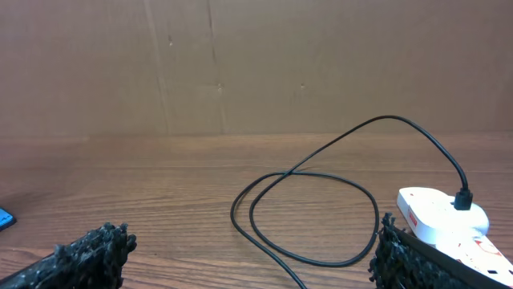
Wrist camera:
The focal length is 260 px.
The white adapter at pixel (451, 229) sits 10.6 in from the gripper's fingertips.
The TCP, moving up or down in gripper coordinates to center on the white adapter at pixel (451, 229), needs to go 4.7 in down.
